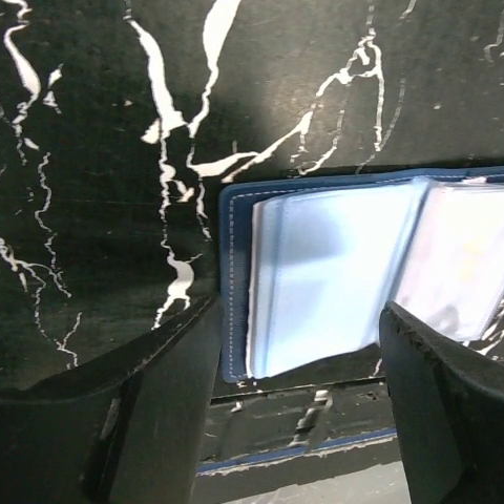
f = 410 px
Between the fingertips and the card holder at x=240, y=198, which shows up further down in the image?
The fingertips.
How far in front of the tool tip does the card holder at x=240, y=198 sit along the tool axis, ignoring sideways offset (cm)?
2.5 cm forward.
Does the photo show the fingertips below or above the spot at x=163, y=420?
Above.
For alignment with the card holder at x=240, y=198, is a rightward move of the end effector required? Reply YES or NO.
NO
